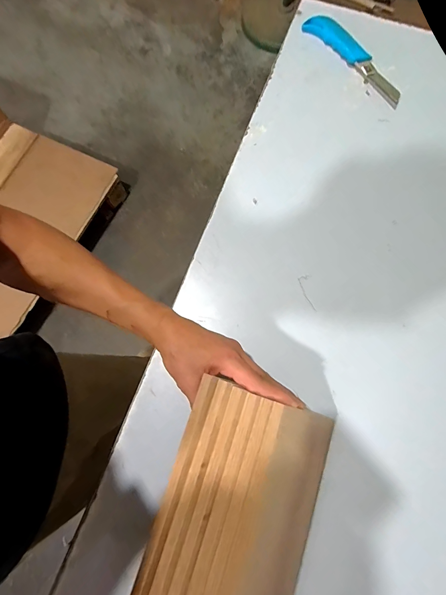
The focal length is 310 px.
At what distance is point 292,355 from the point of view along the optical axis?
427 mm

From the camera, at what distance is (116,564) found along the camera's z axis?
36.9 centimetres

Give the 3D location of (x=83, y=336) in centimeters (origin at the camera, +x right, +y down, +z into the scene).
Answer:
(-58.2, 16.2, 128.7)

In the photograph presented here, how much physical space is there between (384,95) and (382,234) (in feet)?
0.798

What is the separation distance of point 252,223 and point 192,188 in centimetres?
96.7

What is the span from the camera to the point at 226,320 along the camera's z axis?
1.428 ft

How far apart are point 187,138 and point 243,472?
154.6 cm

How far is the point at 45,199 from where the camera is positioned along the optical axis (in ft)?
4.283

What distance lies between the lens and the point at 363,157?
0.483 m

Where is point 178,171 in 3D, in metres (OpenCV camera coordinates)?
(-0.202, -0.569, 1.396)

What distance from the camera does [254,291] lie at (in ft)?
1.451

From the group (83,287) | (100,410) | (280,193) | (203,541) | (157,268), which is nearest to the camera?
(203,541)

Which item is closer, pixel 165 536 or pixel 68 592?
pixel 165 536

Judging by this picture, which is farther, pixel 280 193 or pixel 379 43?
pixel 379 43

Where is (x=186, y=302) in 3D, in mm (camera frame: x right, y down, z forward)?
(-52, 6, 434)

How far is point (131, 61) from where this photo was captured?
5.238 ft

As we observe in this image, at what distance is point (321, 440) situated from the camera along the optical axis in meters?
0.365

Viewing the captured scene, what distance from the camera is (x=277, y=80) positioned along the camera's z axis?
519mm

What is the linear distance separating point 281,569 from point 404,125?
62.7 cm

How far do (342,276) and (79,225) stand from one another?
1177 millimetres

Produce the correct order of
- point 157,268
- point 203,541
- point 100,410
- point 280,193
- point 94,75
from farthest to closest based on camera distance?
point 94,75, point 157,268, point 100,410, point 280,193, point 203,541

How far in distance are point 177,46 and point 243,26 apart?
14.48 inches

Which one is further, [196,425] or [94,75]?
[94,75]
